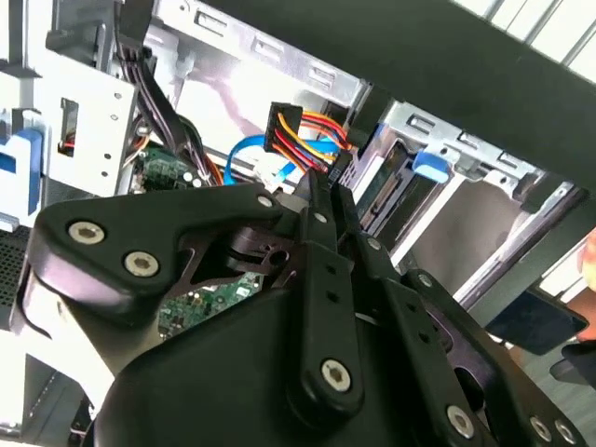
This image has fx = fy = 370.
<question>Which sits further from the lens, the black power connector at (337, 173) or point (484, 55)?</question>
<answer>The black power connector at (337, 173).</answer>
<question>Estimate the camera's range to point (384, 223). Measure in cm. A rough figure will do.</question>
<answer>20 cm.</answer>
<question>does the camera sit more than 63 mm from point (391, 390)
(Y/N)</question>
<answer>Y.</answer>
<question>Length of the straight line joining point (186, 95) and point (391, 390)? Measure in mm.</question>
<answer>299 mm.</answer>
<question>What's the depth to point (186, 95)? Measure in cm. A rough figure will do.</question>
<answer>32 cm.</answer>
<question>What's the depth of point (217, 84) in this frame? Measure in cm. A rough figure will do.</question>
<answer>31 cm.</answer>
